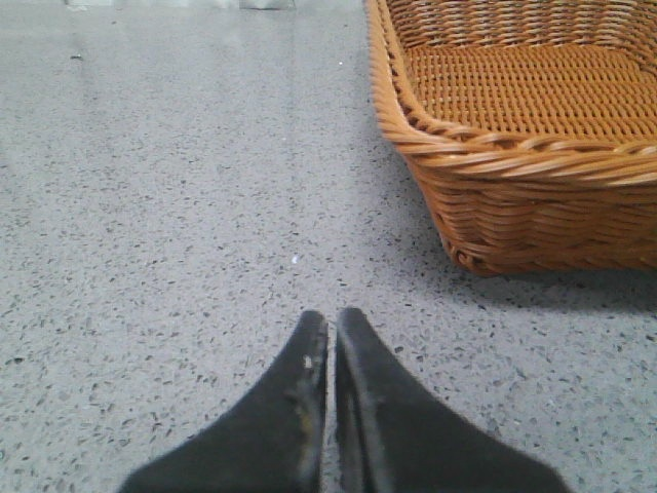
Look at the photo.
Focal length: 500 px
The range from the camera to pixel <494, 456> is 57 mm.
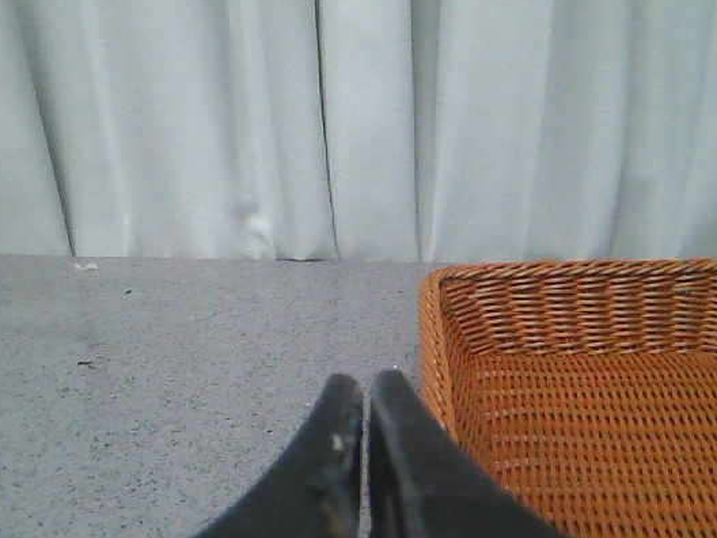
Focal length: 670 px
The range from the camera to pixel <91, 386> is 470 mm.
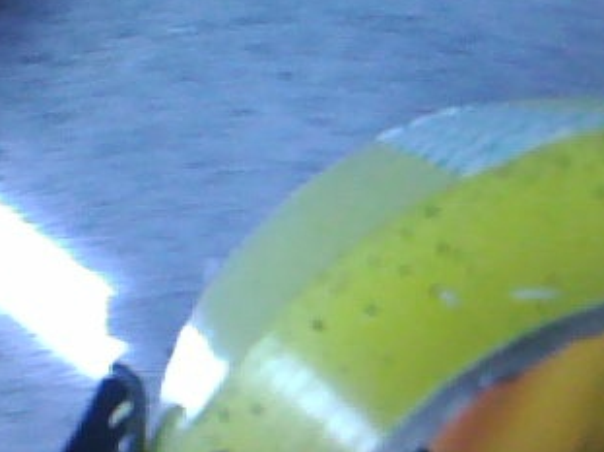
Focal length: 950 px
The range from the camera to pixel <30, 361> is 254 mm.
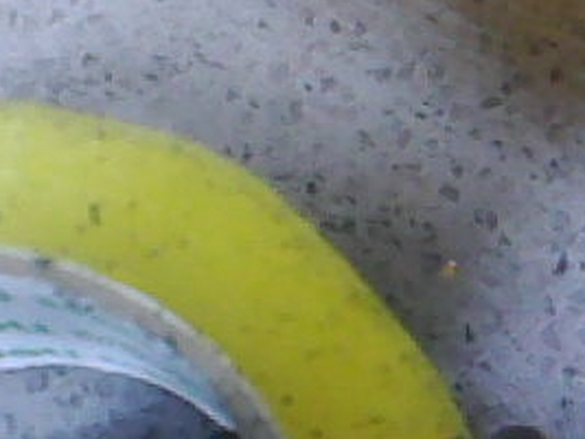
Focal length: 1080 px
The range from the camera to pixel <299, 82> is 160 mm.
